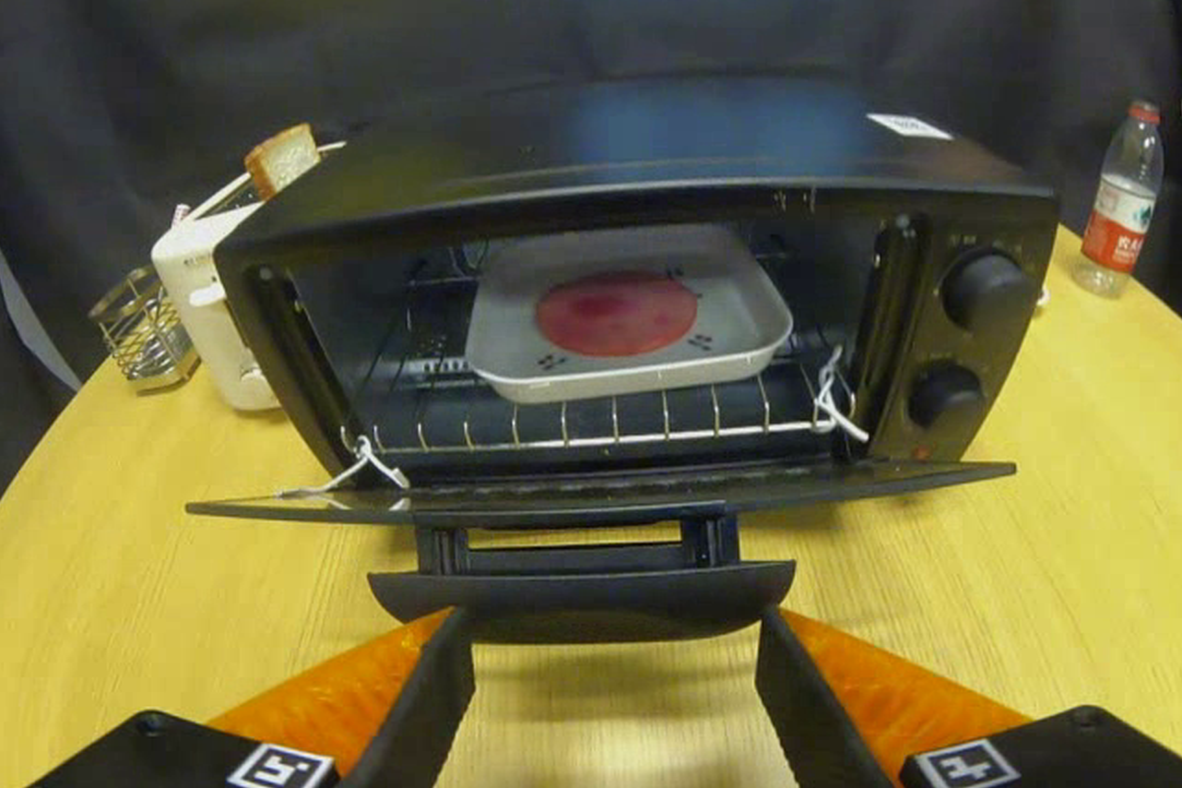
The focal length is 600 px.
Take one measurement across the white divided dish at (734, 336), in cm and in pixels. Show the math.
True size ≈ 16.4 cm
Opposite edges: (469, 329), (776, 292)
Size in pixels = √((776 - 469)² + (329 - 292)²) = 309 px
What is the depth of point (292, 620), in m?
0.251
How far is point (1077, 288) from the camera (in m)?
0.435
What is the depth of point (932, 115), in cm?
62.4
